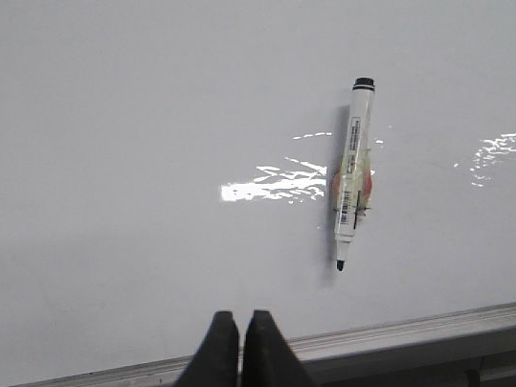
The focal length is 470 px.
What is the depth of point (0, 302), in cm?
32.8
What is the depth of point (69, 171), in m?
0.334
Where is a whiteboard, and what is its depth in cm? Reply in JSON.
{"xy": [138, 153], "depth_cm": 33.9}
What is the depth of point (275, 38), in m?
0.350
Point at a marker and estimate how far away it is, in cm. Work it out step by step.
Location: (363, 90)
Endpoints: (340, 270), (363, 77)
Apparent span = √((363 − 340)² + (270 − 77)²) = 194 px
Real span ≈ 13.6 cm
Depth = focal length × real span ÷ apparent span = 470 × 13.6 ÷ 194 = 32.9 cm
